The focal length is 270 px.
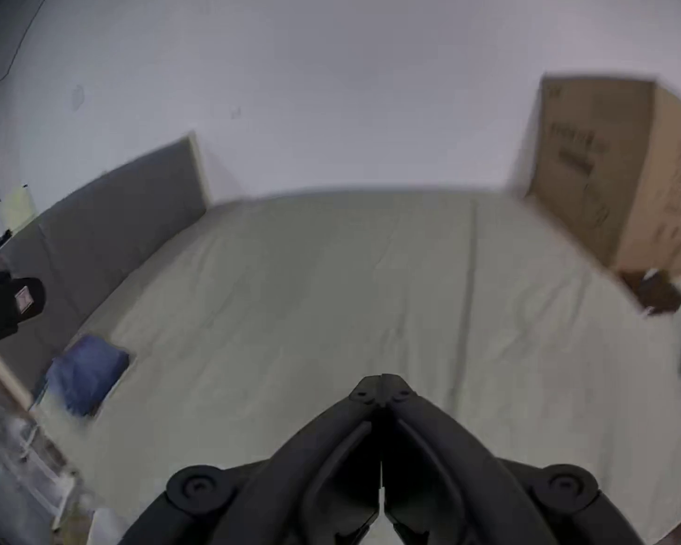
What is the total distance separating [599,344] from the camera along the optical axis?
30.3cm

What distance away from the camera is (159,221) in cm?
92.0

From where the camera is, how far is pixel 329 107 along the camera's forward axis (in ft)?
2.970

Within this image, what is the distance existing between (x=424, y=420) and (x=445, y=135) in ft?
3.458

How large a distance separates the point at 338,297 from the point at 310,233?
0.306 meters

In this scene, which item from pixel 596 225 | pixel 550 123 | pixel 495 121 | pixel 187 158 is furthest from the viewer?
pixel 187 158

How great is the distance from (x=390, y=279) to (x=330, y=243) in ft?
0.734

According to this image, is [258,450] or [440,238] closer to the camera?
[258,450]

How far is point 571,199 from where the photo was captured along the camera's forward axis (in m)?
0.589

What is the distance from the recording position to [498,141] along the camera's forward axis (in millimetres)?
831

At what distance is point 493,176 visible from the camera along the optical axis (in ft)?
3.010

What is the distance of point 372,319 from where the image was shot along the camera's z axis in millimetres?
458

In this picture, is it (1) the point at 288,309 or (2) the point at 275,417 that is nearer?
(2) the point at 275,417

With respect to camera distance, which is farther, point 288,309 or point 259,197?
point 259,197

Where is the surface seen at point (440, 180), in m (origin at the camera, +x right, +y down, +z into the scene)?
(0.397, -0.378, 0.982)

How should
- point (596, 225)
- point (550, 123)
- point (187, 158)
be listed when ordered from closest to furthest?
point (596, 225) → point (550, 123) → point (187, 158)

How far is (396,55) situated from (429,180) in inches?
20.38

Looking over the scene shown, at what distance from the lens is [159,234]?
0.919 meters

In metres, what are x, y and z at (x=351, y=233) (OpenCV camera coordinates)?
(0.031, -0.108, 0.734)

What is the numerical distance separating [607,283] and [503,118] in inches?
28.56

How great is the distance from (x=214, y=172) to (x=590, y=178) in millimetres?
1495

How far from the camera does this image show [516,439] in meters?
0.242

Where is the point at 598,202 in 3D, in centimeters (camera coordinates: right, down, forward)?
(67.7, -19.0, 45.7)
